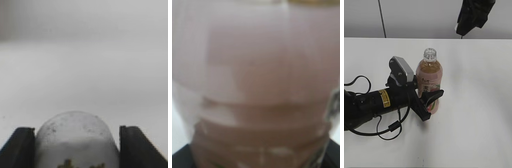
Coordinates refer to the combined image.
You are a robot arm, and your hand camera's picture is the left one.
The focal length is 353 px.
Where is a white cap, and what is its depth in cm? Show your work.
Location: (76, 159)
Edges: (35, 158), (119, 158)
Span in the image = 119 - 35 = 84 px
True span ≈ 2.6 cm
Depth = focal length * true span / span in the image = 353 * 2.6 / 84 = 10.9 cm
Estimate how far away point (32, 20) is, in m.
0.352
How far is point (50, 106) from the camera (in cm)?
35.7
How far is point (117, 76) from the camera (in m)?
0.372
